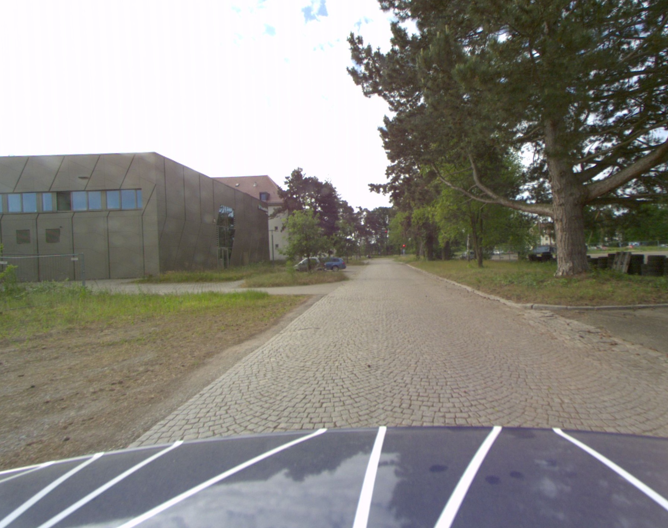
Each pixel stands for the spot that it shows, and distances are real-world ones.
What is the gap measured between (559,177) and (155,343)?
496 inches

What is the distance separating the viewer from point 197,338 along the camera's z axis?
8.04 m

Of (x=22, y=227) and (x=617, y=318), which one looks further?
(x=22, y=227)

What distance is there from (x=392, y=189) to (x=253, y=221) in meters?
20.9

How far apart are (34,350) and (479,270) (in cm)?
1796

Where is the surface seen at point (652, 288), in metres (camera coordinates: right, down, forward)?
(8.98, 0.70, 8.31)

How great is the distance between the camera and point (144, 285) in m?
23.8

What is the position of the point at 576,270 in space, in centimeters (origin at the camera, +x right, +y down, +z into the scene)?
(826, 22, 1039)

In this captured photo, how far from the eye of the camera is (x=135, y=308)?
12860 mm

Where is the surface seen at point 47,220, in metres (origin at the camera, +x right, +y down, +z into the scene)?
(-21.90, -3.43, 30.23)

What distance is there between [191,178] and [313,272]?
1855 centimetres

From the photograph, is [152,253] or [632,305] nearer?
[632,305]

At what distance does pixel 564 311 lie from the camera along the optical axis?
764 cm

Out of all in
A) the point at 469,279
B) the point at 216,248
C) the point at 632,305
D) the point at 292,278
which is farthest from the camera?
the point at 216,248

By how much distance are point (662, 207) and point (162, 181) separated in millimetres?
31707

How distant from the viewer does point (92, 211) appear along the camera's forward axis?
29.9 m

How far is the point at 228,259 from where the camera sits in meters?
41.1

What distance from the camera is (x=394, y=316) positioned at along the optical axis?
29.6 ft

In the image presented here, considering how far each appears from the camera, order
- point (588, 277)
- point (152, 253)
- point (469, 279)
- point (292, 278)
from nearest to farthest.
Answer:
point (588, 277) → point (469, 279) → point (292, 278) → point (152, 253)

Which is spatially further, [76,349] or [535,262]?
[535,262]

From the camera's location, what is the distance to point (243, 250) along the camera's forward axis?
45.2 meters

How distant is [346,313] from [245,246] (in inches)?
1502

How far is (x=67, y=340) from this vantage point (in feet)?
27.7
